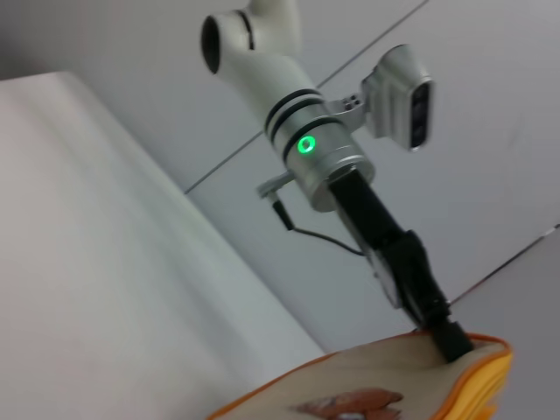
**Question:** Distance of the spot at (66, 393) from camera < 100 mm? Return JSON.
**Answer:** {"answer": false}

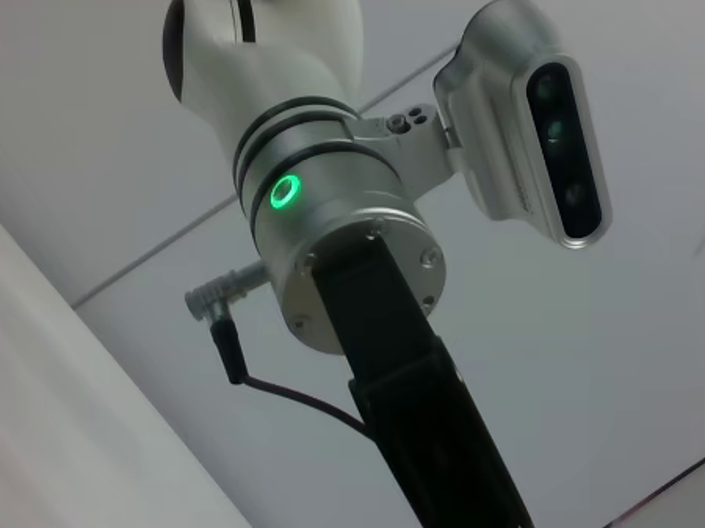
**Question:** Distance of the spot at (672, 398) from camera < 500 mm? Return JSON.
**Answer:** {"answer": false}

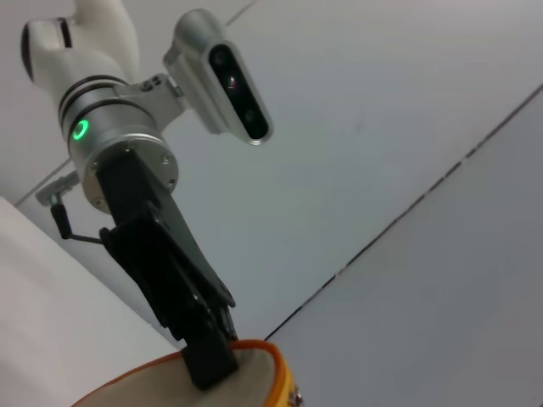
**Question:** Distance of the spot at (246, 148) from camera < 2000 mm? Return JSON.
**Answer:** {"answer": true}

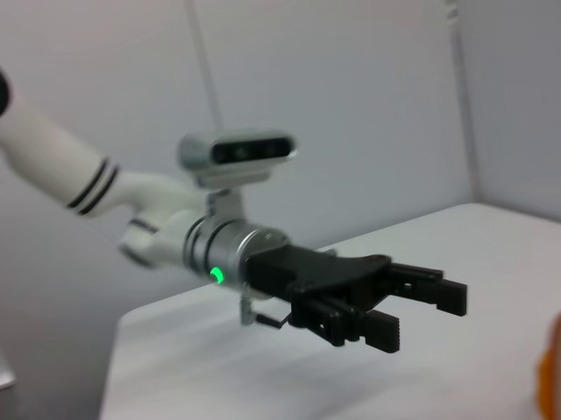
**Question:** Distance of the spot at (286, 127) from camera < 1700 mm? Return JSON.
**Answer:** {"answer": true}

